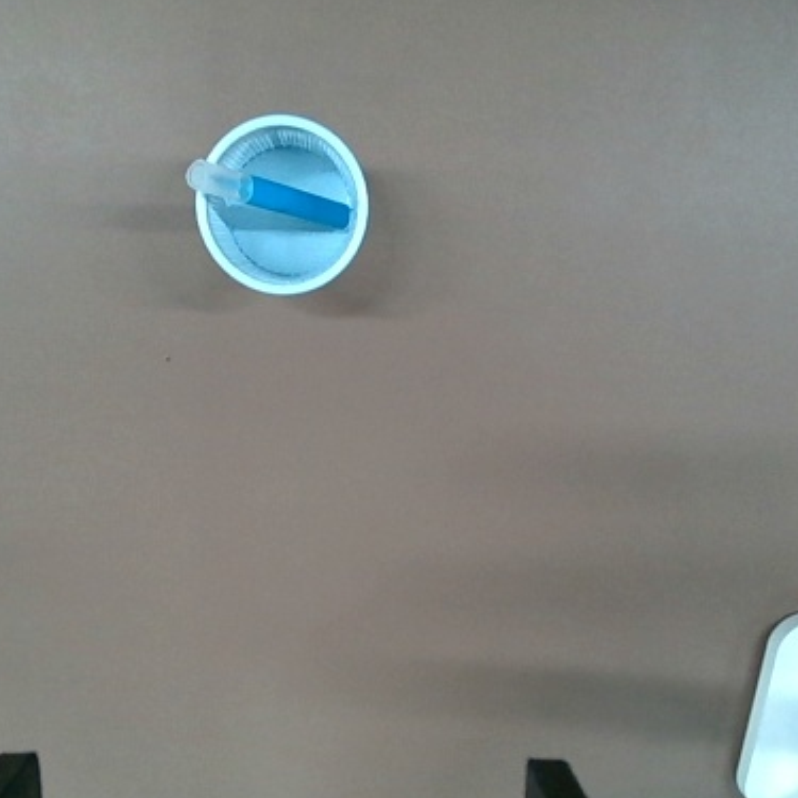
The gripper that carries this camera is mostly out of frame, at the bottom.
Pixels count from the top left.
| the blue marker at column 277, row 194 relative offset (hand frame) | 23 millimetres to the left, 181 millimetres up and 308 millimetres forward |
